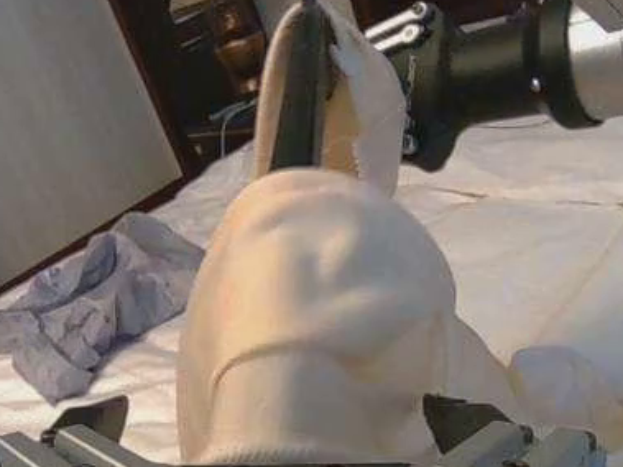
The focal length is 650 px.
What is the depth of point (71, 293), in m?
1.20
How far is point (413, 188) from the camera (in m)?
1.23
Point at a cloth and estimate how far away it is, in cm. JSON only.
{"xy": [99, 300], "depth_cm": 109.6}
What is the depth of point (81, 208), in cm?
376.2
